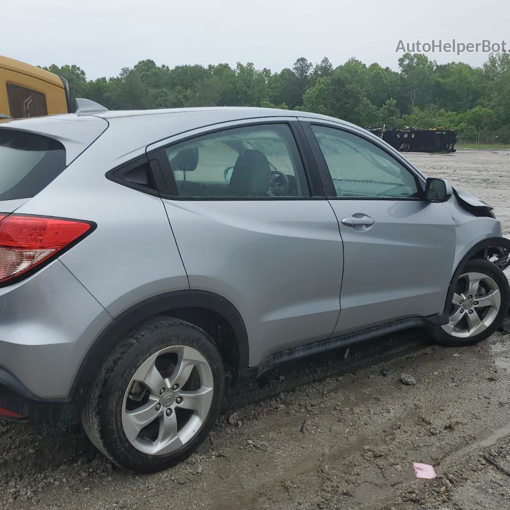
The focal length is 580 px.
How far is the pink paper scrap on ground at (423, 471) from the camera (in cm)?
293.0
